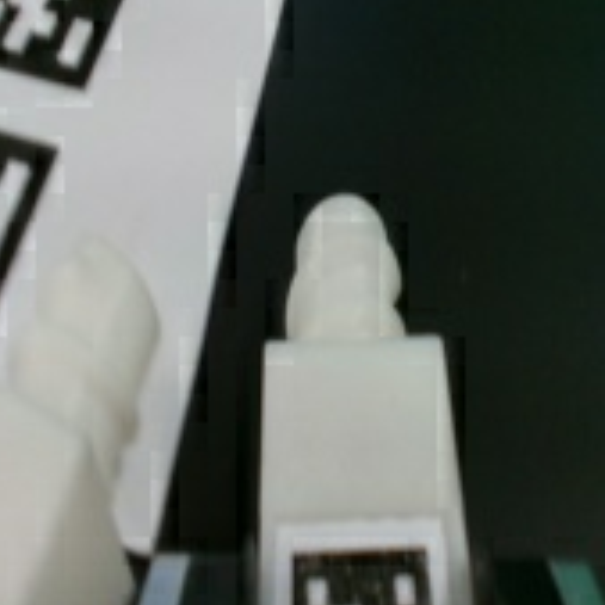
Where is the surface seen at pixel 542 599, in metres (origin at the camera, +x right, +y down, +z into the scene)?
(0.032, 0.022, 0.074)

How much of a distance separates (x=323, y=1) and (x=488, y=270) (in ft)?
0.250

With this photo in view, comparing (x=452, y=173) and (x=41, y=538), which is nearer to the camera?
(x=41, y=538)

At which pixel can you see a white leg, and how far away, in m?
[359,409], 0.084 m

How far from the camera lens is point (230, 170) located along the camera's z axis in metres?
0.153

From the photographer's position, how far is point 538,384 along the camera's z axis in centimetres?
12.8

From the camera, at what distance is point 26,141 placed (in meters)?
0.157

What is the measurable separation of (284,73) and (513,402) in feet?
0.279

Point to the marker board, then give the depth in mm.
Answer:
(84, 69), 168 mm

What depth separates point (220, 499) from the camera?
11.8 centimetres

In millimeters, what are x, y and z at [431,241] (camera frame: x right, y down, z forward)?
(33, -9, 144)

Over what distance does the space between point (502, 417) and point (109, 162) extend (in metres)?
0.107

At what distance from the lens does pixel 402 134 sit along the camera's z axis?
0.159 m

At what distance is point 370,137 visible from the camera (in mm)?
158

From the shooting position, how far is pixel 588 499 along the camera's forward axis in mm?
117

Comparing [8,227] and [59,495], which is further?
[8,227]

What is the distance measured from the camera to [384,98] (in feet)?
0.540

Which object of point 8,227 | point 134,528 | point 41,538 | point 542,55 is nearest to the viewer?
point 41,538

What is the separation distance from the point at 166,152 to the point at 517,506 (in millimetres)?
102
